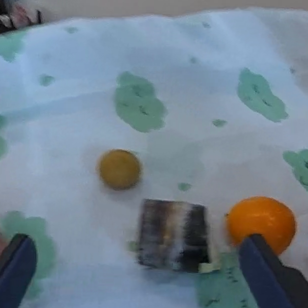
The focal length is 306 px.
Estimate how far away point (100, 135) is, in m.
0.249
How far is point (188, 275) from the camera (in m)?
0.160
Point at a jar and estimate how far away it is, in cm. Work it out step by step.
Location: (173, 234)
Opposite edges: (137, 232), (208, 239)
Apparent size = √((208 - 137)² + (239 - 232)²) = 71 px
Real size ≈ 3.5 cm
Distance from the camera = focal length · real size / apparent size = 306 · 3.5 / 71 = 15.1 cm
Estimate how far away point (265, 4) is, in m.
1.002
